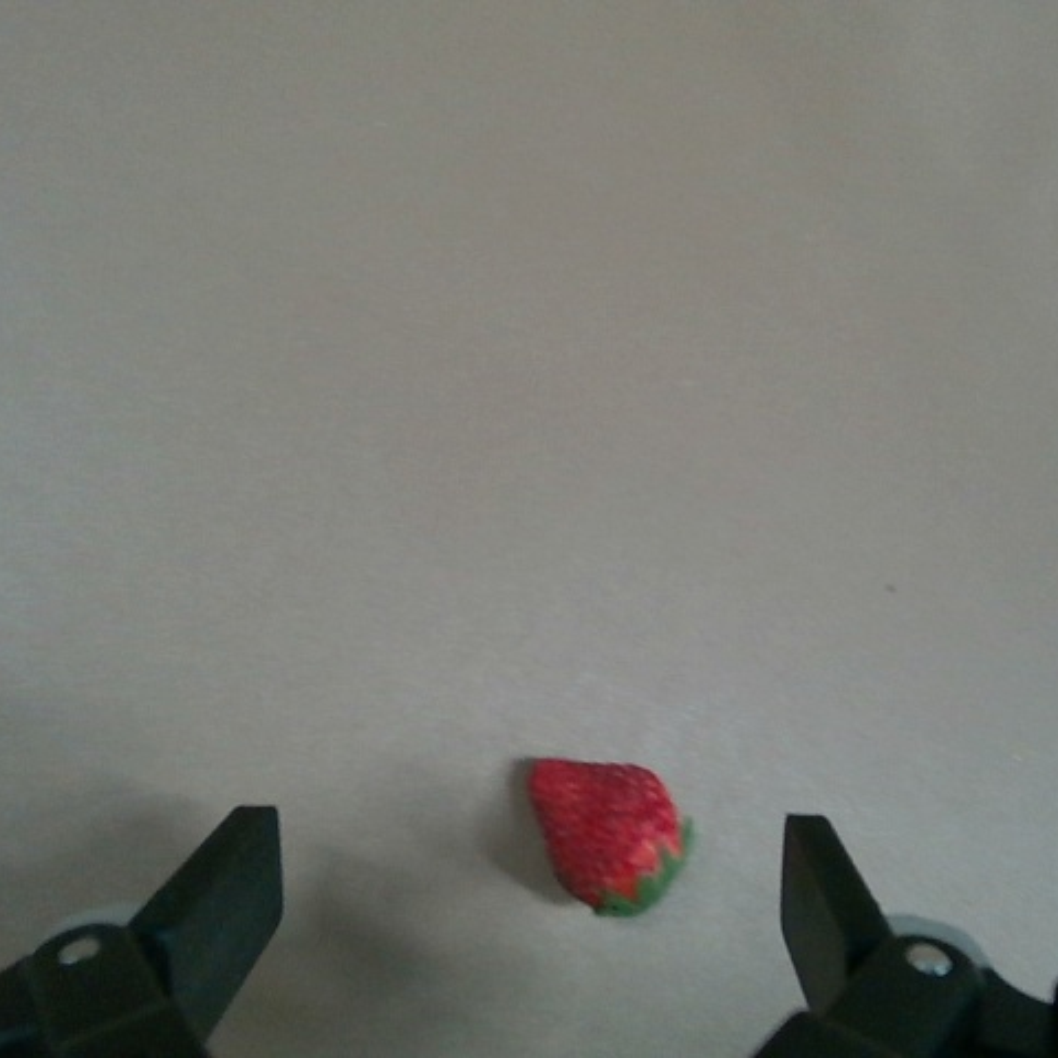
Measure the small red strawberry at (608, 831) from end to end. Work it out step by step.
Real size ≈ 3.0 cm
Opposite edges: (602, 914), (613, 764)
Apparent size = sqrt((613 - 602)^2 + (914 - 764)^2) = 150 px
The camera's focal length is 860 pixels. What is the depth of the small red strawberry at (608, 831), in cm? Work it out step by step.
Depth = focal length * real size / apparent size = 860 * 3.0 / 150 = 17.2 cm
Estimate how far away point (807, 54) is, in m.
0.284
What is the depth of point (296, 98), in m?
0.211
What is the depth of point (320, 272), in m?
0.204
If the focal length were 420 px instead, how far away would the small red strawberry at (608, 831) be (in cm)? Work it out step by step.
Depth = focal length * real size / apparent size = 420 * 3.0 / 150 = 8.4 cm
